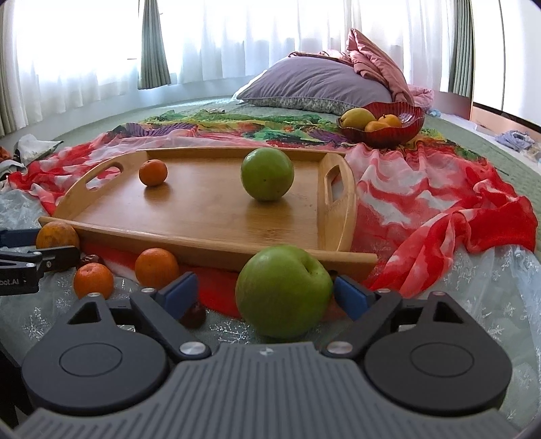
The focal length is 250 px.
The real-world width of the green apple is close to 0.055 m.
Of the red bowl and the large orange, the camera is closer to the large orange.
